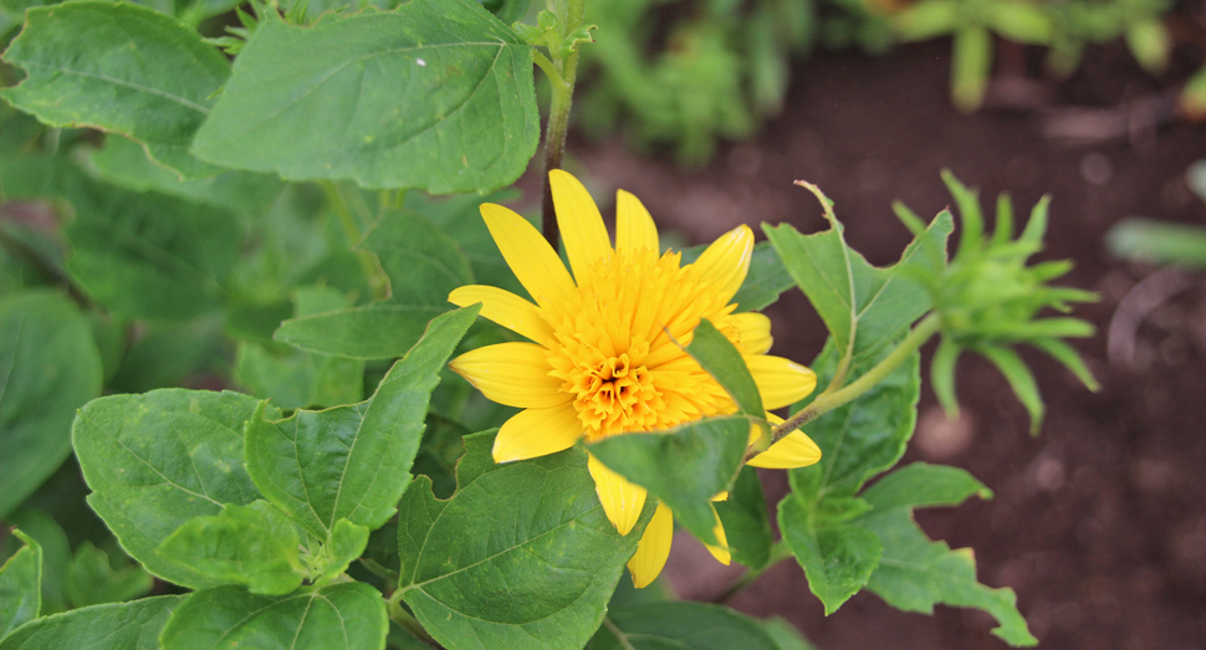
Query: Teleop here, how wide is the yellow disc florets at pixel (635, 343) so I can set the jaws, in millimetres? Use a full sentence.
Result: The true width of the yellow disc florets at pixel (635, 343) is 36 mm.
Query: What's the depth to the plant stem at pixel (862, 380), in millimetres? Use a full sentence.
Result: In this image, the depth of the plant stem at pixel (862, 380) is roughly 200 mm.
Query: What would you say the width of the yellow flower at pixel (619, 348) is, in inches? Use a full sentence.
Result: Edge to edge, the yellow flower at pixel (619, 348) spans 3.3 in.
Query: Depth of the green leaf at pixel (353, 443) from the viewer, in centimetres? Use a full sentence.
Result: The estimated depth of the green leaf at pixel (353, 443) from the camera is 18.3 cm.
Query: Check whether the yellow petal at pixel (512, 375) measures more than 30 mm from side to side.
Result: No.
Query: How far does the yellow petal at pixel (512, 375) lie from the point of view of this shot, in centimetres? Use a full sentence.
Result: The range from the camera to the yellow petal at pixel (512, 375) is 19.5 cm.
